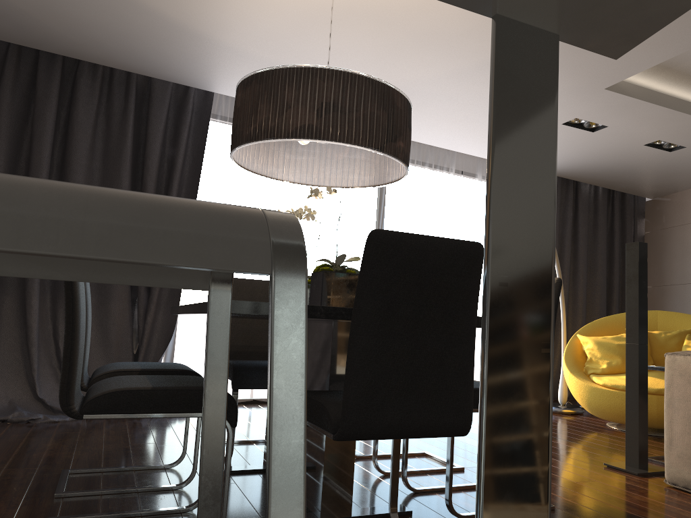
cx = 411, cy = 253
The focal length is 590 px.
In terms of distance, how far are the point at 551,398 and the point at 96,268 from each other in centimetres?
56

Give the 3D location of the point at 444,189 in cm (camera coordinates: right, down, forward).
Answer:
(36, -68, 642)

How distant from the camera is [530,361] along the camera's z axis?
18.5 inches

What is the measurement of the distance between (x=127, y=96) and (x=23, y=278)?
5.08 ft

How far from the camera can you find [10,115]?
4.17m

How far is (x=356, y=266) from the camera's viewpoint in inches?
229

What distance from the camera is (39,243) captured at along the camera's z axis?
41 centimetres

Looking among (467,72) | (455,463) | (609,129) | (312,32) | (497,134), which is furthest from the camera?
(609,129)

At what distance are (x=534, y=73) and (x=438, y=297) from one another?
121cm

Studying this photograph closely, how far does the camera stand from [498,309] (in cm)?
46

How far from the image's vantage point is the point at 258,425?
13.5ft

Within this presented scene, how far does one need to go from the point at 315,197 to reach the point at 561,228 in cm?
503

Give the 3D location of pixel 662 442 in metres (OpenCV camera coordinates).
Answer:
(1.81, 1.36, 4.25)

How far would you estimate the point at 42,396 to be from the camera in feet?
13.1

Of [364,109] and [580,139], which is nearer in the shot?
[364,109]

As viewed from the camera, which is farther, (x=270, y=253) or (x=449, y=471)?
(x=449, y=471)

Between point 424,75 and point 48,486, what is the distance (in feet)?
10.7

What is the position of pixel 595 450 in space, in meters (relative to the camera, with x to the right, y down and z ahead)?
(1.18, 1.26, 3.79)

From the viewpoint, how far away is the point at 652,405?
443 cm

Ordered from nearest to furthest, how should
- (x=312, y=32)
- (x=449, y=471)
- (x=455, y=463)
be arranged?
(x=449, y=471)
(x=455, y=463)
(x=312, y=32)

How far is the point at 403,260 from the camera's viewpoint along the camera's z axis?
5.29 feet

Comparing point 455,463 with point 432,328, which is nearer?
point 432,328

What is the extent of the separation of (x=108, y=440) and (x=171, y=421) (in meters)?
0.75
